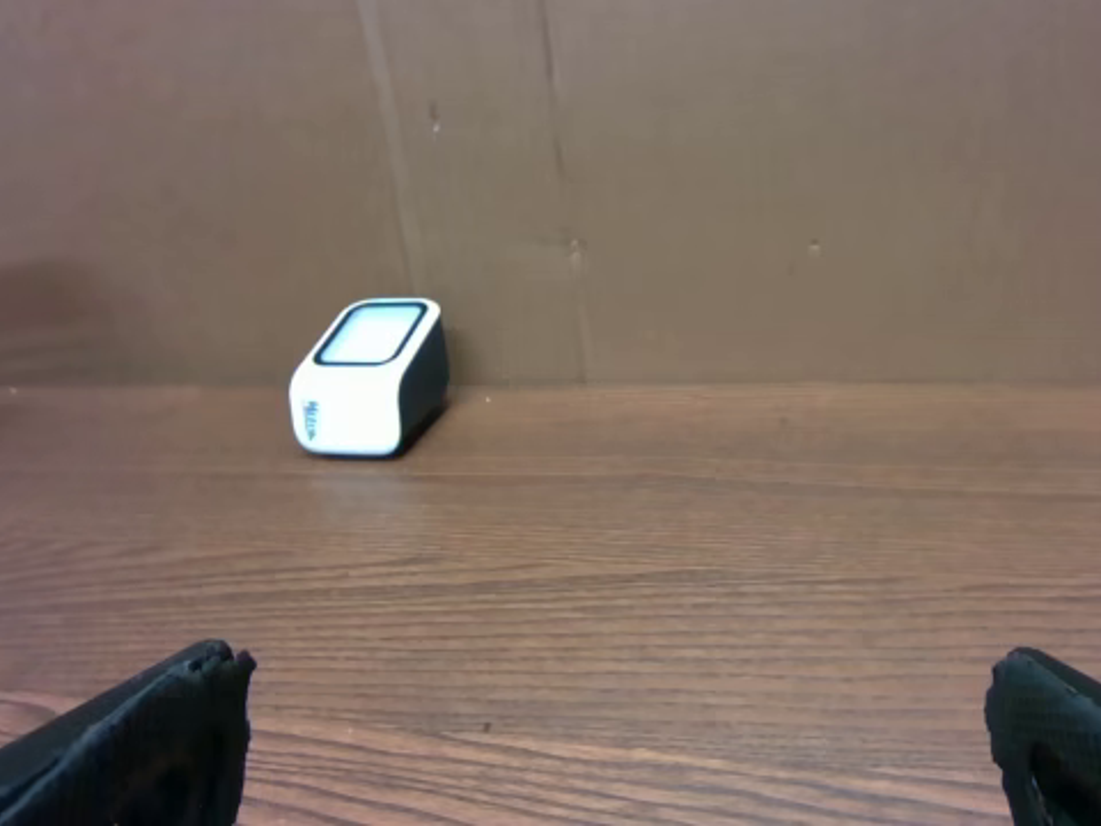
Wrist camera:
> the scanner at (368, 377) how wide
Report lengths in centimeters.
About 11.7 cm.
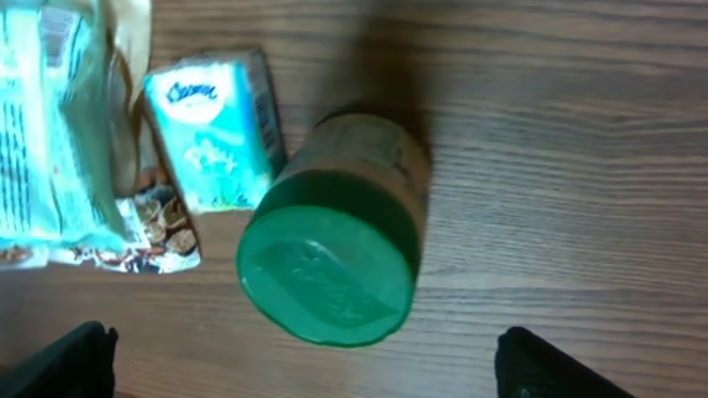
> the tissue pack at (212, 127) how wide
Report lengths in centimeters.
About 5.5 cm.
